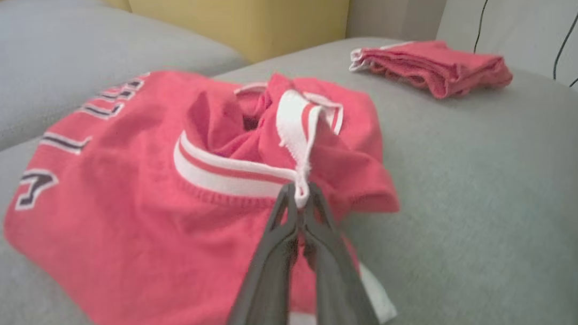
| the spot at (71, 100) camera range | 44.4 centimetres. |
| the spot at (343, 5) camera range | 71.2 centimetres. |
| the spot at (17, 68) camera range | 54.8 centimetres. |
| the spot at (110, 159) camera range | 15.0 centimetres. |
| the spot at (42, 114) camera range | 41.9 centimetres. |
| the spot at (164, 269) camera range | 12.7 centimetres. |
